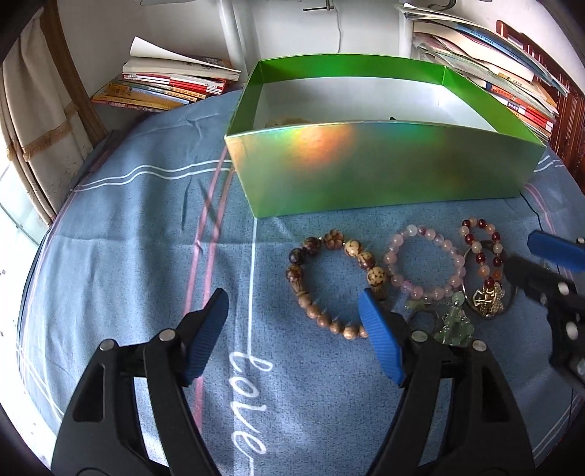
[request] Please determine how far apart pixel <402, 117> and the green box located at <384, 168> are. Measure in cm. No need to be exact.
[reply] Around 17 centimeters, point to point.
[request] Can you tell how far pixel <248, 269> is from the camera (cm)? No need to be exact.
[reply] 14 centimeters from the camera.
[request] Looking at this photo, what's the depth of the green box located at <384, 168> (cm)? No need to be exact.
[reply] 13 centimeters from the camera.
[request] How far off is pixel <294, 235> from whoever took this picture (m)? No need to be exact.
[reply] Estimated at 0.16 meters.
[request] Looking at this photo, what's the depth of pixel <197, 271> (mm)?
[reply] Approximately 147 millimeters.
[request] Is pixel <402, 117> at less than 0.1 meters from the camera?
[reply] No
